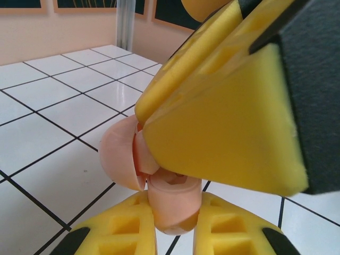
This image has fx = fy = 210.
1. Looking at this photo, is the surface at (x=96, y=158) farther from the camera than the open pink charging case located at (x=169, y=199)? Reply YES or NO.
YES
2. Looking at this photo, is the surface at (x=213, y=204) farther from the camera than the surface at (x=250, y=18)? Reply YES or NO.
YES
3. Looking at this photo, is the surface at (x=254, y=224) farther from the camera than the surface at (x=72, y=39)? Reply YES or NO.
NO
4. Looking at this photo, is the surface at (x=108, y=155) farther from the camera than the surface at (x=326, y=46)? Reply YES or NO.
YES
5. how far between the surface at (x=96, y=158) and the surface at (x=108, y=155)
24 cm
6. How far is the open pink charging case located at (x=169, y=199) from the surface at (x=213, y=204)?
2 cm
